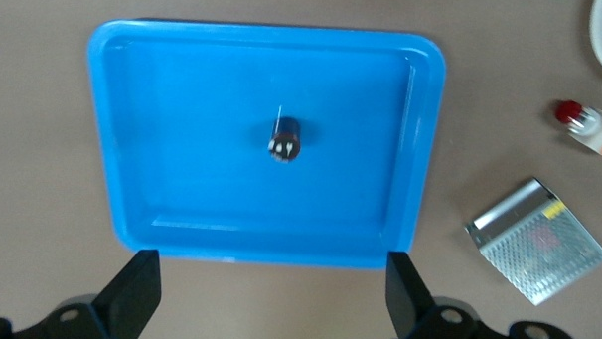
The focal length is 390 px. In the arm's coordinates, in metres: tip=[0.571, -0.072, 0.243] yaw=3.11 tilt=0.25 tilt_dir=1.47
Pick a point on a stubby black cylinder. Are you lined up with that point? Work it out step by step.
Stubby black cylinder: at (286, 140)
Where the gripper would land: (290, 105)
Offset right in the image: about -0.002 m
Offset up in the image: about -0.021 m
Image right, in the arm's axes = (cos(yaw), sin(yaw)) = (cos(3.11), sin(3.11)) = (-1.000, 0.032)
Image up, in the arm's axes = (-sin(yaw), cos(yaw)) = (-0.032, -1.000)
Move = offset right * image right + offset up * image up = -0.002 * (-1.000, 0.032) + (-0.021) * (-0.032, -1.000) = (0.003, 0.021) m
Goal = tip + move = (0.571, -0.072) + (0.003, 0.021) = (0.574, -0.051) m
Distance to move = sqrt(0.003^2 + 0.021^2) = 0.021 m
Lined up (within 0.02 m)? 0.021 >= 0.02, so no
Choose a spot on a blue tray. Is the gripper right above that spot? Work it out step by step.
Blue tray: at (422, 142)
Where the gripper would land: (290, 105)
Offset right in the image: about 0.132 m
Offset up in the image: about -0.033 m
Image right, in the arm's axes = (cos(yaw), sin(yaw)) = (cos(3.11), sin(3.11)) = (-1.000, 0.032)
Image up, in the arm's axes = (-sin(yaw), cos(yaw)) = (-0.032, -1.000)
Move = offset right * image right + offset up * image up = 0.132 * (-1.000, 0.032) + (-0.033) * (-0.032, -1.000) = (-0.131, 0.037) m
Goal = tip + move = (0.571, -0.072) + (-0.131, 0.037) = (0.440, -0.035) m
Distance to move = sqrt((-0.131)^2 + 0.037^2) = 0.136 m
Lined up (within 0.02 m)? 0.136 >= 0.02, so no
